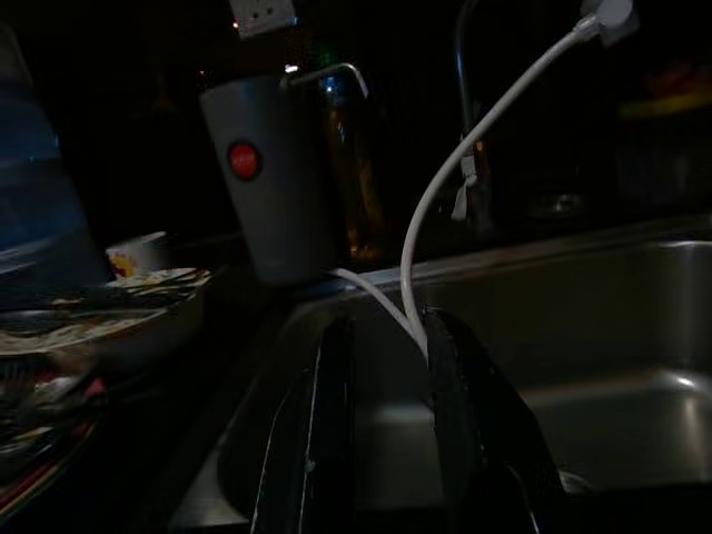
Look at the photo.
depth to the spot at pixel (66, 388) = 32.3 cm.
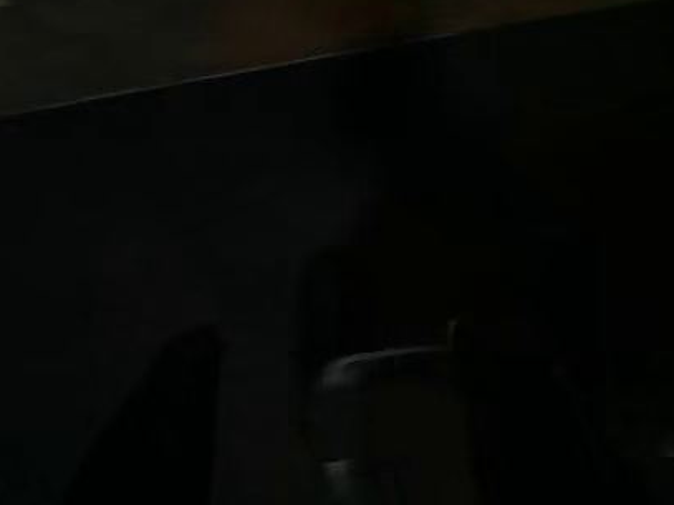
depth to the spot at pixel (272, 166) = 63.4 cm.
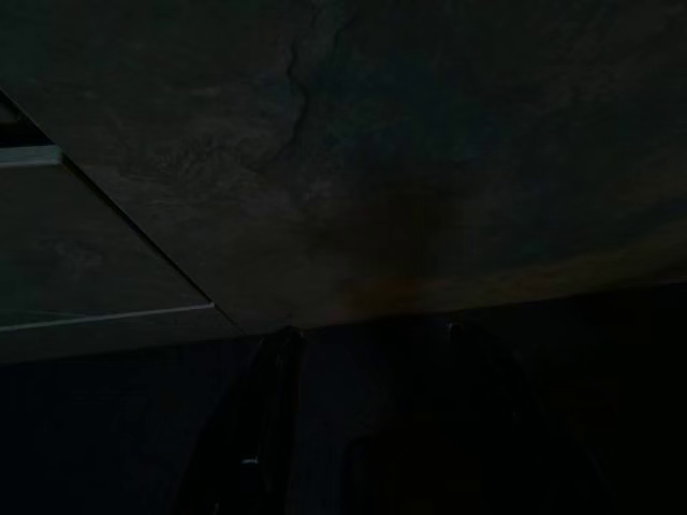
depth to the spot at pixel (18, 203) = 15.0 cm.
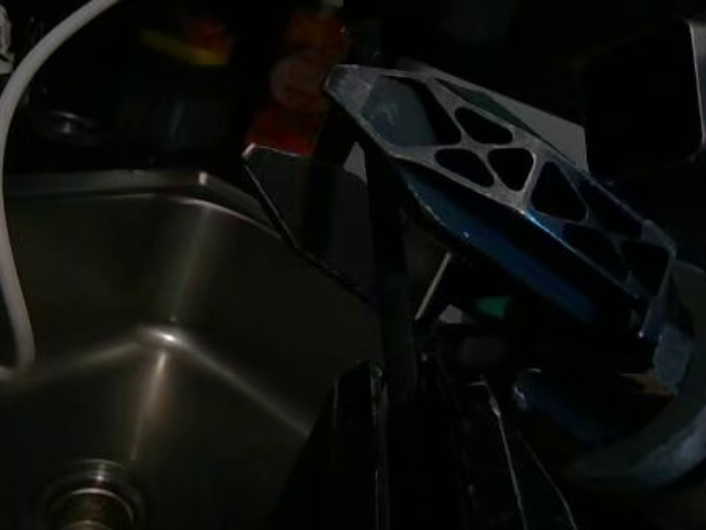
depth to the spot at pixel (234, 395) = 70.6 cm.
